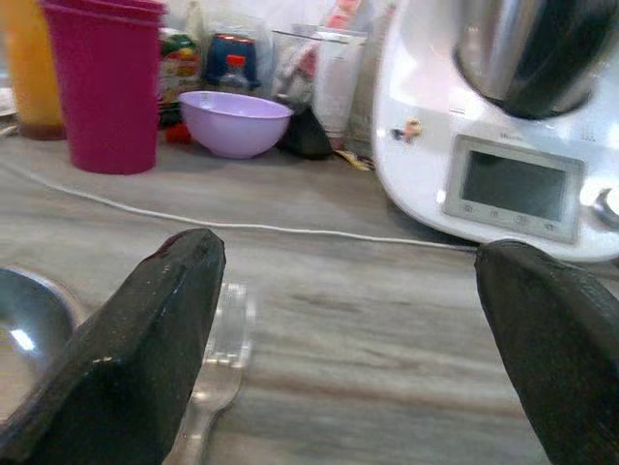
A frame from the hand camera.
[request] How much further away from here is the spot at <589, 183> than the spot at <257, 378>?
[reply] 16.4 cm
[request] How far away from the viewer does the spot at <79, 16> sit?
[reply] 32.9 cm
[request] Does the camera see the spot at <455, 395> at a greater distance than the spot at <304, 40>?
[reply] no
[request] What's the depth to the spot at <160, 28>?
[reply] 36.8 cm
